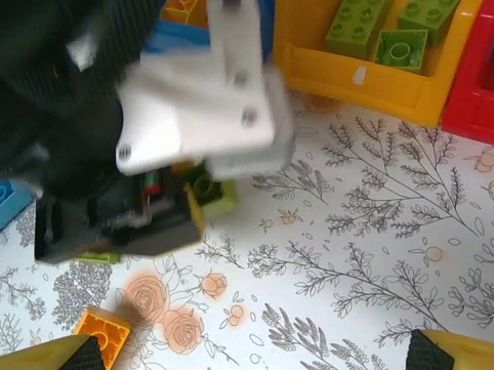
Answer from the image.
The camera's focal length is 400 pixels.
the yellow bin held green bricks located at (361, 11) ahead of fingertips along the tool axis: 25.1 centimeters
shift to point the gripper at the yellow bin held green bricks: 8.2 centimeters right; 7.3 centimeters up
